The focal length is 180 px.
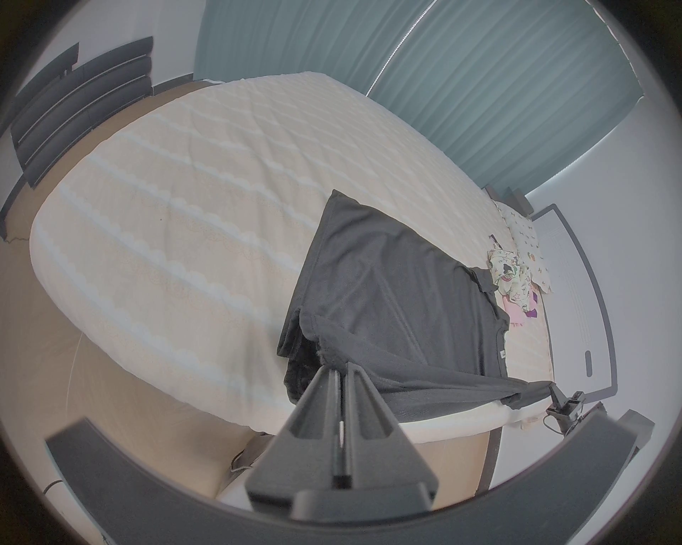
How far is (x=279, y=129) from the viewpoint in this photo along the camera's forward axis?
1.099 ft

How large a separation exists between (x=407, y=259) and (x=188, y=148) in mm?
440

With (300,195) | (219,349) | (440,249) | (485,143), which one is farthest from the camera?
(485,143)

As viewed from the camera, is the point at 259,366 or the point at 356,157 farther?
the point at 356,157

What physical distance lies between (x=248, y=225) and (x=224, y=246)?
4.3 cm

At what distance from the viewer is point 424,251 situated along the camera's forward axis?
1.188ft

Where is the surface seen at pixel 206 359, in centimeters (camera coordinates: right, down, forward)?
(-13.1, 8.5, 14.7)

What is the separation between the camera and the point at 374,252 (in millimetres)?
293

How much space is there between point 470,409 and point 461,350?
12.4 centimetres

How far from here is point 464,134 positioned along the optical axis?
42.62 inches

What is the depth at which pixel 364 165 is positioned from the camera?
409 millimetres

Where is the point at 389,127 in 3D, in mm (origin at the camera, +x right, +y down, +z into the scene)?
(225, -656, 682)

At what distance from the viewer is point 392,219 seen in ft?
1.13

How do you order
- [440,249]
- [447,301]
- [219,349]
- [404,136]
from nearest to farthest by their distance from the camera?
[219,349]
[447,301]
[440,249]
[404,136]

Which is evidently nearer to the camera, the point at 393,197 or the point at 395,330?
the point at 395,330

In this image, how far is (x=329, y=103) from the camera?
529 mm

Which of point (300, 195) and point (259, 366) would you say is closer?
point (259, 366)

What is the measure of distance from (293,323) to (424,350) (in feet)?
0.67

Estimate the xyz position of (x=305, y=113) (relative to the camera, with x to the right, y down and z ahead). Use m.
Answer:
(-0.096, -0.452, 0.419)

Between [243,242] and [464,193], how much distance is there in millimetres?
994

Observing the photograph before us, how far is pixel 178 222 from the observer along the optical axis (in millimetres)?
180

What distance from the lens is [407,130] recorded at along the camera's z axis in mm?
813

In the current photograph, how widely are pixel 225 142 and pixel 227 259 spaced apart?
24.4 centimetres
